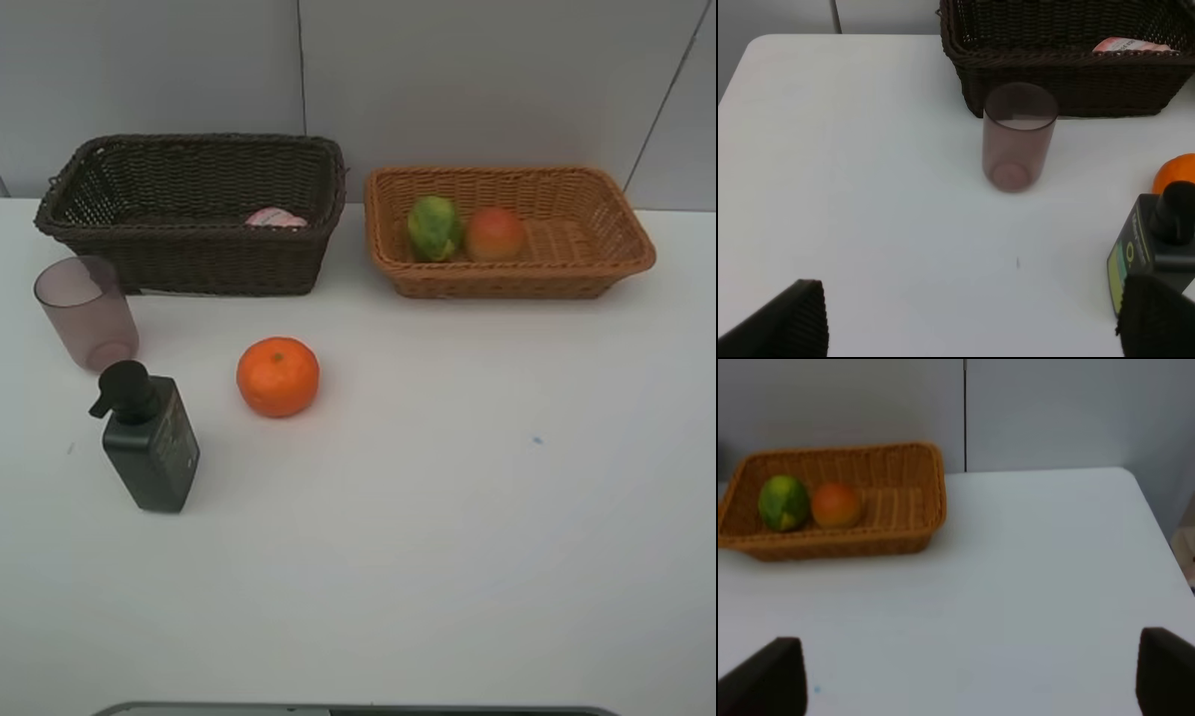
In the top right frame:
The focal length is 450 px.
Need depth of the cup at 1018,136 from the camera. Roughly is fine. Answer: 16 inches
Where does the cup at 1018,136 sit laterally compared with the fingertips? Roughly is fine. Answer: right: 2 inches
